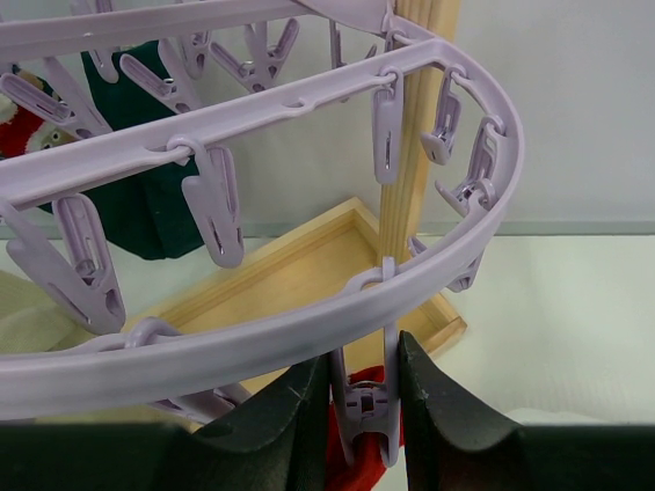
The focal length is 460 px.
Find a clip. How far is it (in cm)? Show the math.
Position in the image: (210, 191)
Edge pixels: (189, 207), (237, 190)
Apparent size = √((237 - 189)² + (207 - 190)²) = 51 px
Actual size ≈ 2.1 cm
Distance = focal length × actual size / apparent size = 460 × 2.1 / 51 = 18.9 cm
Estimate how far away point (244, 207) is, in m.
0.65
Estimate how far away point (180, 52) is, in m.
0.28
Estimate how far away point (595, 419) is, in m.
0.52
